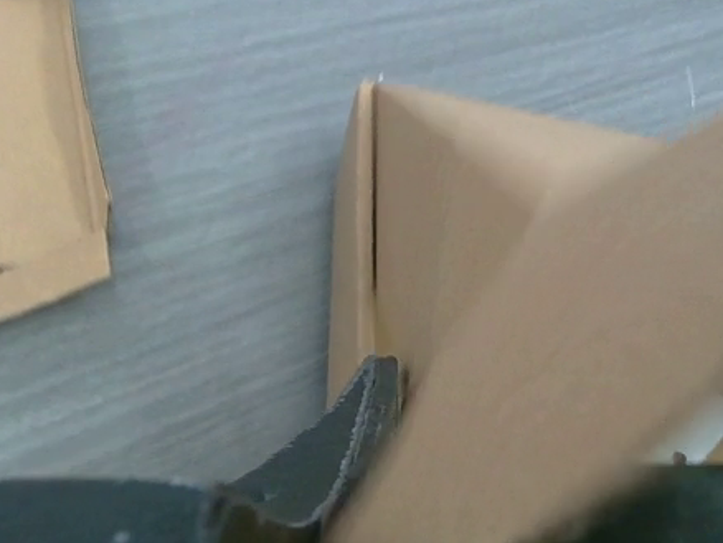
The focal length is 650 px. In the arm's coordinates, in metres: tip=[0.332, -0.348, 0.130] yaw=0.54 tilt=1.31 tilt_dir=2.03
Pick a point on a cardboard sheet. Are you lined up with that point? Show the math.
Cardboard sheet: at (5, 203)
Spot straight below the gripper: (333, 461)
Offset right in the image: about -0.128 m
Offset up in the image: about 0.085 m
Image right, in the arm's axes = (cos(yaw), sin(yaw)) = (cos(0.54), sin(0.54)) = (0.858, 0.514)
Image up, in the arm's axes = (-sin(yaw), cos(yaw)) = (-0.514, 0.858)
Move = offset right * image right + offset up * image up = -0.128 * (0.858, 0.514) + 0.085 * (-0.514, 0.858) = (-0.154, 0.007) m
Goal = tip + move = (0.332, -0.348) + (-0.154, 0.007) = (0.178, -0.341) m
Distance to move = sqrt((-0.154)^2 + 0.007^2) = 0.154 m
Lined up (within 0.02 m)? 0.154 >= 0.02, so no
